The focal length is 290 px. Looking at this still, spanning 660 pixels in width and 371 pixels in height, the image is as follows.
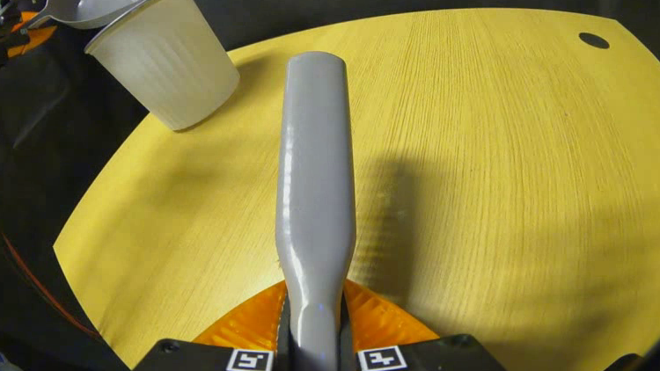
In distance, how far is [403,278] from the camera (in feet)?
0.54

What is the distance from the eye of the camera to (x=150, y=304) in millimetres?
214

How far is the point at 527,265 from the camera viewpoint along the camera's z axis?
0.452ft

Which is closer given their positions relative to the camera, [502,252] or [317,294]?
[317,294]

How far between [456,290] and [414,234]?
0.170 feet

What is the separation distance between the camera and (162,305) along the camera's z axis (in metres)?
0.21

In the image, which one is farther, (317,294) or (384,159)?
(384,159)

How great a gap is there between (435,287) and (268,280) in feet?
0.38

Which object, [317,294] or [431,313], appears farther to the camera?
[431,313]

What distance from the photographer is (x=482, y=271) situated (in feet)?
0.49

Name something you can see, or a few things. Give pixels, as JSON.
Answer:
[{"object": "table", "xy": [524, 173]}, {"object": "grey broom", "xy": [315, 163]}, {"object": "bin", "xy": [168, 68]}]

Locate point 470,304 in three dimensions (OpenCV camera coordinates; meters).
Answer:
(0.084, 0.082, 0.140)

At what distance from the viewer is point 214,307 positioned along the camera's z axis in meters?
0.19

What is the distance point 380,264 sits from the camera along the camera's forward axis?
0.18 metres

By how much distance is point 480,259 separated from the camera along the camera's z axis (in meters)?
0.15

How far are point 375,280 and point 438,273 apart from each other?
1.59 inches

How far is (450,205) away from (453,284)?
0.203 ft

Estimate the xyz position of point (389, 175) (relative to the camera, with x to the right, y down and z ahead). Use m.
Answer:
(0.046, -0.008, 0.214)
